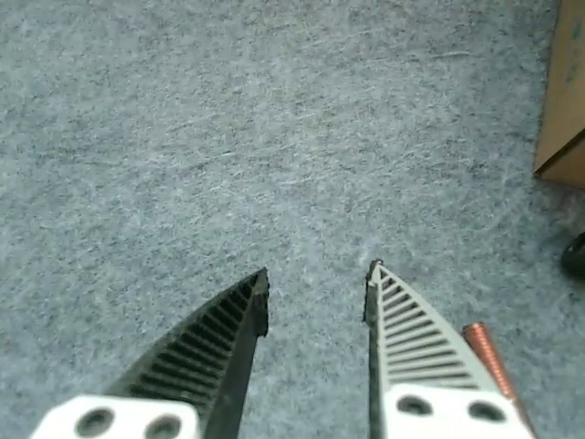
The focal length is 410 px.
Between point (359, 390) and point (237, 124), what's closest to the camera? Point (359, 390)
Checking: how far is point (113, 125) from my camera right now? 0.214 meters
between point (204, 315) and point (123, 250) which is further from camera Point (123, 250)
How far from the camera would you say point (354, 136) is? 0.201 meters
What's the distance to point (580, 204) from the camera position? 0.182 meters
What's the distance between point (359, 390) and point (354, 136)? 0.115 meters
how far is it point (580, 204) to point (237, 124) 0.163 meters
